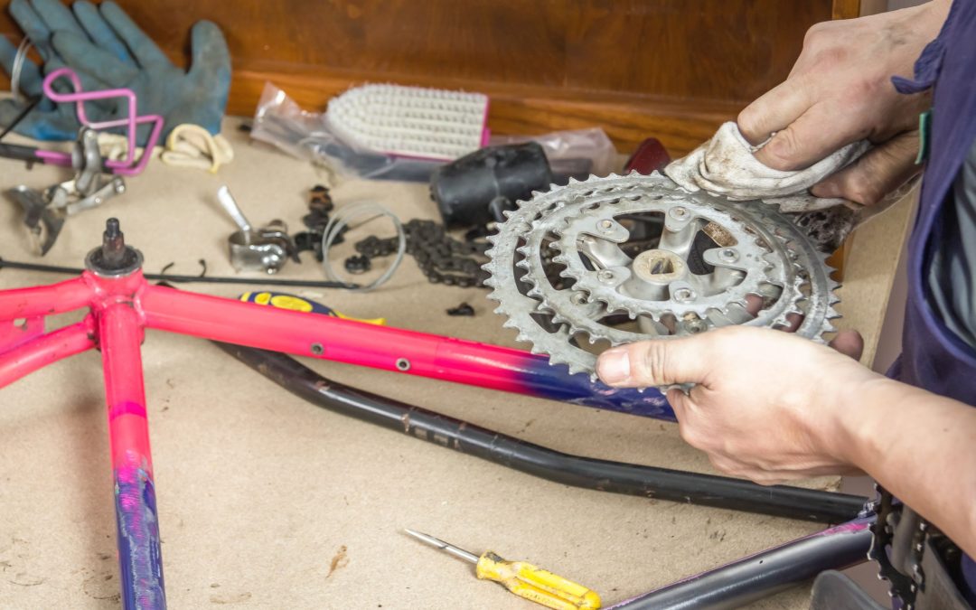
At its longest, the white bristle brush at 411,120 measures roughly 0.14m.
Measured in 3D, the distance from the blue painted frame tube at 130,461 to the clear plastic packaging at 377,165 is 0.51m.
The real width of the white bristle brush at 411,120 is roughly 0.06m.
